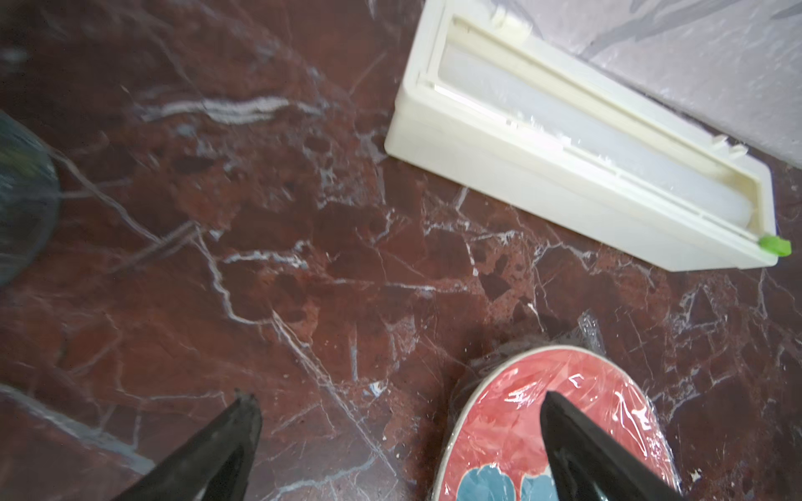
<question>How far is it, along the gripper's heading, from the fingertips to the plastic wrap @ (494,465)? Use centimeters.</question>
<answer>about 5.6cm</answer>
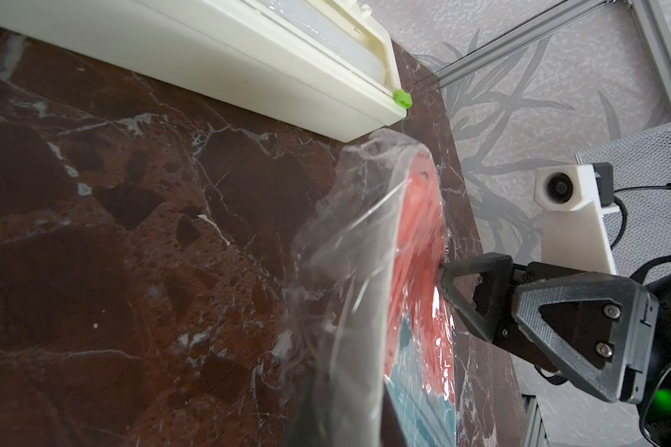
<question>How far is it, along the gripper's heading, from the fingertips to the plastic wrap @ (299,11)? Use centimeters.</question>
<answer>about 18.5cm</answer>
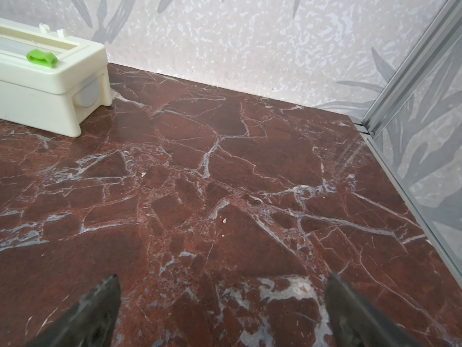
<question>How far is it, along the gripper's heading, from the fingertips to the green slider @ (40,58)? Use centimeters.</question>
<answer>about 14.8cm</answer>
